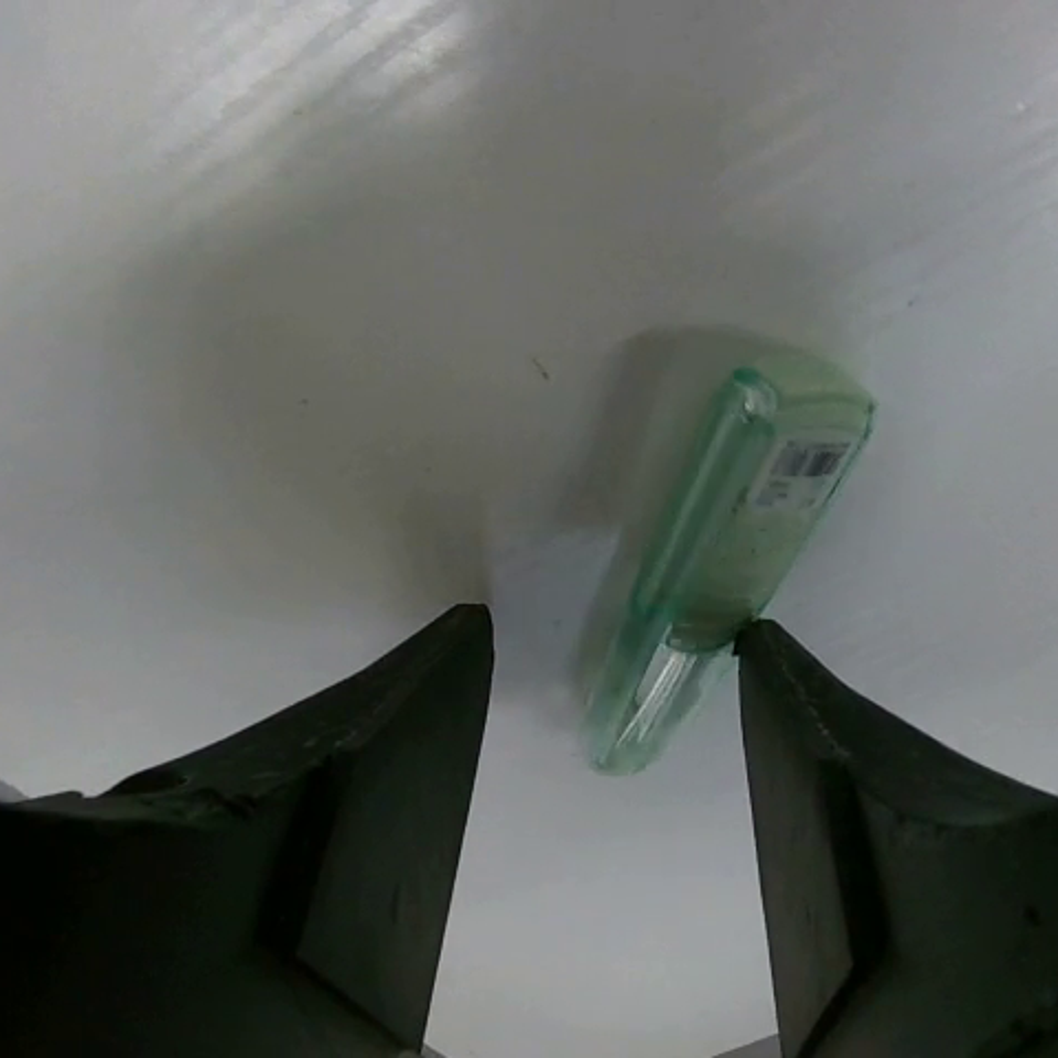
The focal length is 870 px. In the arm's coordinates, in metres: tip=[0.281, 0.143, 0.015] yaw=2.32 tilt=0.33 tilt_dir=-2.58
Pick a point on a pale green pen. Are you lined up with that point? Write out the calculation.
Pale green pen: pixel (724, 543)
Where the gripper would land: (610, 617)
Offset right in the picture ≈ 0.018 m
Offset up in the picture ≈ 0.022 m
Picture right, in the arm's axes = (cos(yaw), sin(yaw)) = (cos(2.32), sin(2.32)) = (-0.681, 0.732)
Picture up, in the arm's axes = (-sin(yaw), cos(yaw)) = (-0.732, -0.681)
Move = offset right × picture right + offset up × picture up = 0.018 × (-0.681, 0.732) + 0.022 × (-0.732, -0.681) = (-0.028, -0.002) m
Goal = tip + move = (0.281, 0.143) + (-0.028, -0.002) = (0.253, 0.141) m
Length of the move = √((-0.028)² + (-0.002)²) = 0.028 m
Lined up (within 0.02 m)? 0.028 ≥ 0.02, so no
